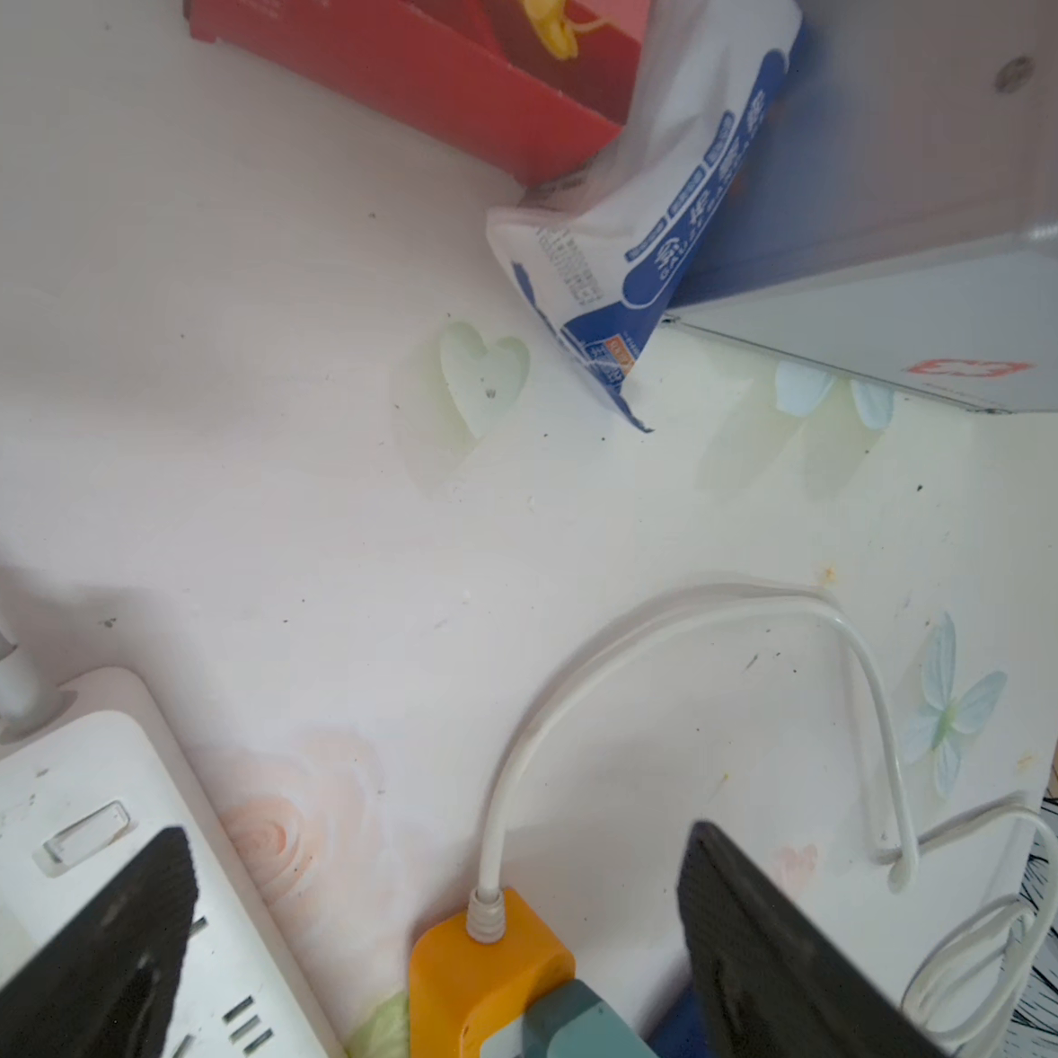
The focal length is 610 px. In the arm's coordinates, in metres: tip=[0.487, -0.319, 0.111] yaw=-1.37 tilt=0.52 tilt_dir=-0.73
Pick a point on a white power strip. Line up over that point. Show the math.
White power strip: pixel (64, 798)
Where the gripper would land: (307, 646)
Error right in the image ~ -0.061 m
Error up in the image ~ -0.016 m
Image right, in the arm's axes = (cos(yaw), sin(yaw)) = (cos(-1.37), sin(-1.37)) = (0.199, -0.980)
Image up, in the arm's axes = (-sin(yaw), cos(yaw)) = (0.980, 0.199)
Move = error right * image right + error up * image up = -0.061 * (0.199, -0.980) + (-0.016) * (0.980, 0.199) = (-0.028, 0.057) m
Goal = tip + move = (0.487, -0.319) + (-0.028, 0.057) = (0.459, -0.262) m
Length of the move = sqrt((-0.028)**2 + 0.057**2) = 0.064 m
Already lined up (within 0.02 m)? 0.064 >= 0.02, so no
